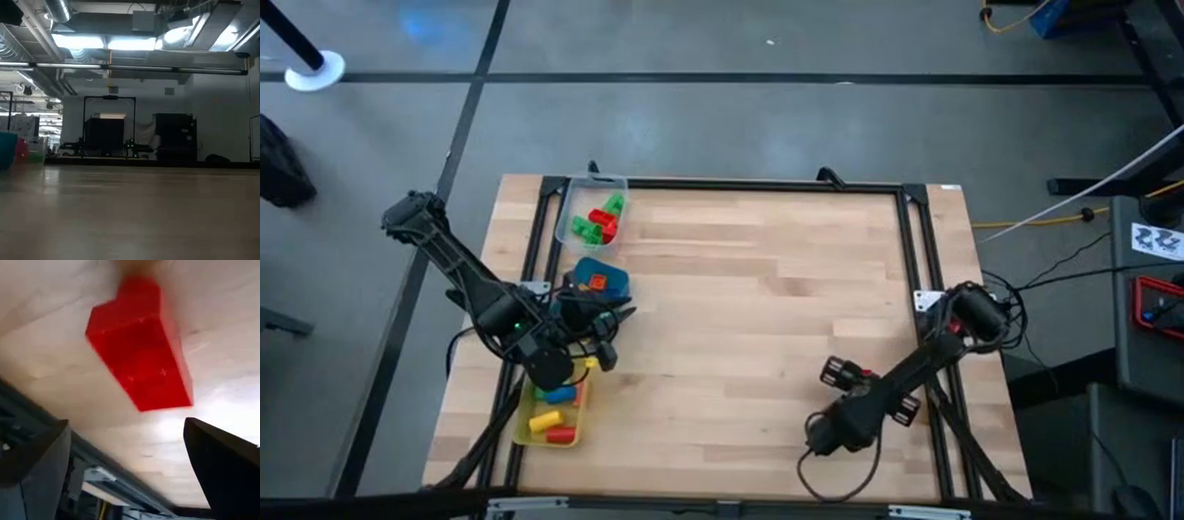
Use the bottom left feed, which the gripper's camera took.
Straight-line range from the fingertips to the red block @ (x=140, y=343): 4 centimetres.
